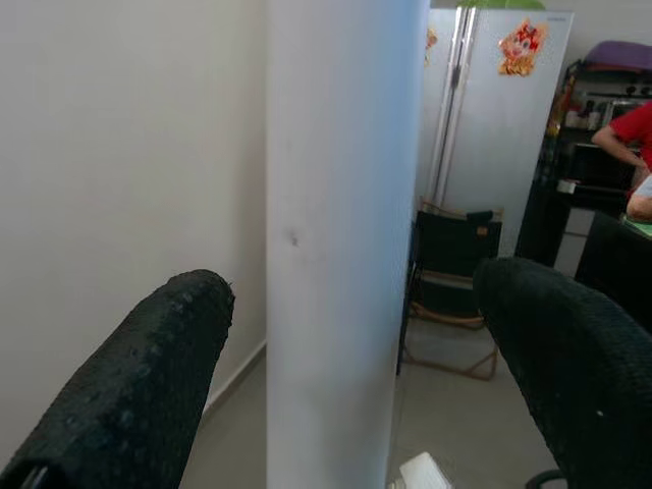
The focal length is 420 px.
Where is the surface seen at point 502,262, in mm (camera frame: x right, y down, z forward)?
(41, 5, 96)

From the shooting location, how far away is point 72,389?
5.8cm

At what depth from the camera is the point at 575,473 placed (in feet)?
0.221

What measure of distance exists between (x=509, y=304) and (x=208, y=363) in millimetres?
65

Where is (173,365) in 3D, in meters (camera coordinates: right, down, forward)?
(-0.026, 0.021, 0.069)

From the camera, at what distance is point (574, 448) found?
66mm

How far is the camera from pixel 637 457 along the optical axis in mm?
58

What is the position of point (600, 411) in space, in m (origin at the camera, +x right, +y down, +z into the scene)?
(0.041, 0.025, 0.061)

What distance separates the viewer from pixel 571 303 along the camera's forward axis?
7.3 centimetres

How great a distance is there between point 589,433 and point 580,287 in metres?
0.026

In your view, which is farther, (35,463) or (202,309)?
(202,309)

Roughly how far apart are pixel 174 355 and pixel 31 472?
0.078 ft

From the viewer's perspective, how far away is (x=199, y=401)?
0.259ft

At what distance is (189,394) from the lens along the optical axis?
7.4 centimetres

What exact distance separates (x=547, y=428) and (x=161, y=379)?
2.65 inches

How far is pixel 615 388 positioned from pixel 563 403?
11 mm

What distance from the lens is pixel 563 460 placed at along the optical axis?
7.0 centimetres

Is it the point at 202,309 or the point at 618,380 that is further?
the point at 202,309

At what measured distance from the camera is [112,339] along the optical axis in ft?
0.223
